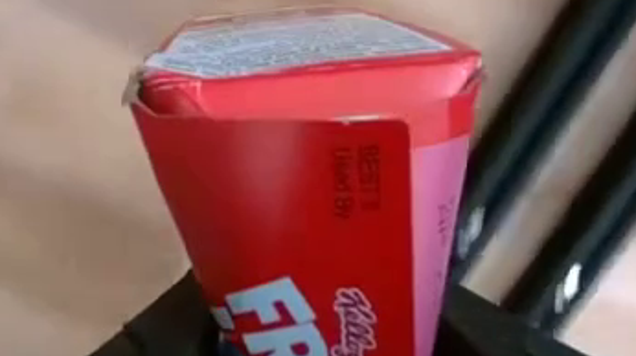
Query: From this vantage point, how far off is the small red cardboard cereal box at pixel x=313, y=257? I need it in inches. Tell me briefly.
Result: About 3 in.
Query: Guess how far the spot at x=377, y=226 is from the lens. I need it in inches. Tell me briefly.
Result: Somewhere near 3 in.
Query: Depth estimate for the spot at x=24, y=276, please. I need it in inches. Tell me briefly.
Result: It's roughly 10 in from the lens.
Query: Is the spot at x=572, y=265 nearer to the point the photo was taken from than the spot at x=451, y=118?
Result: nope
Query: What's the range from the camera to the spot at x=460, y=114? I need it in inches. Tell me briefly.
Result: The depth is 3 in.
